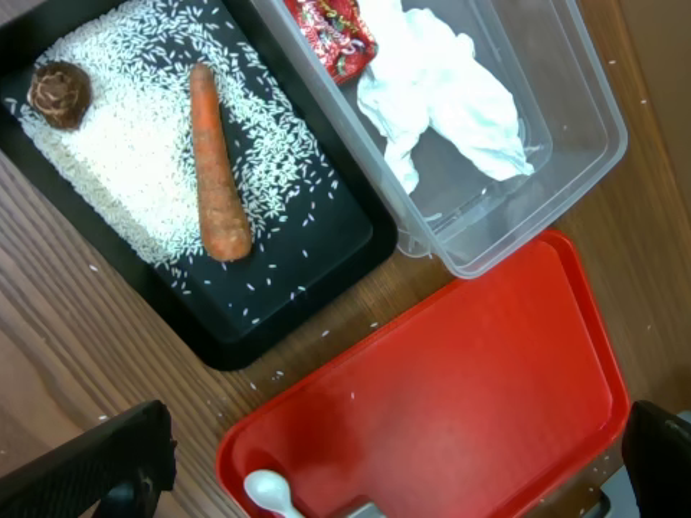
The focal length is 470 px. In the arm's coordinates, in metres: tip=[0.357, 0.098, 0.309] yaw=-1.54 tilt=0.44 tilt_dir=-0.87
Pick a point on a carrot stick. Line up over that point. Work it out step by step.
Carrot stick: pixel (225, 239)
Spot straight below the gripper: (269, 232)
Error right in the image ~ -0.035 m
Error up in the image ~ 0.001 m
Image right, in the arm's axes = (cos(yaw), sin(yaw)) = (cos(-1.54), sin(-1.54)) = (0.031, -1.000)
Image up, in the arm's axes = (-sin(yaw), cos(yaw)) = (1.000, 0.031)
Move = error right * image right + error up * image up = -0.035 * (0.031, -1.000) + 0.001 * (1.000, 0.031) = (0.000, 0.035) m
Goal = tip + move = (0.357, 0.098) + (0.000, 0.035) = (0.357, 0.133) m
Length of the move = sqrt(0.000**2 + 0.035**2) = 0.035 m
Lined up already (within 0.02 m)? 0.035 >= 0.02, so no
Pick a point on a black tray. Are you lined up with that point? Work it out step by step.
Black tray: pixel (347, 242)
Spot straight below the gripper: (269, 232)
Error right in the image ~ 0.067 m
Error up in the image ~ -0.011 m
Image right, in the arm's axes = (cos(yaw), sin(yaw)) = (cos(-1.54), sin(-1.54)) = (0.031, -1.000)
Image up, in the arm's axes = (-sin(yaw), cos(yaw)) = (1.000, 0.031)
Move = error right * image right + error up * image up = 0.067 * (0.031, -1.000) + (-0.011) * (1.000, 0.031) = (-0.009, -0.067) m
Goal = tip + move = (0.357, 0.098) + (-0.009, -0.067) = (0.348, 0.031) m
Length of the move = sqrt((-0.009)**2 + (-0.067)**2) = 0.068 m
Lined up (within 0.02 m)? 0.068 >= 0.02, so no
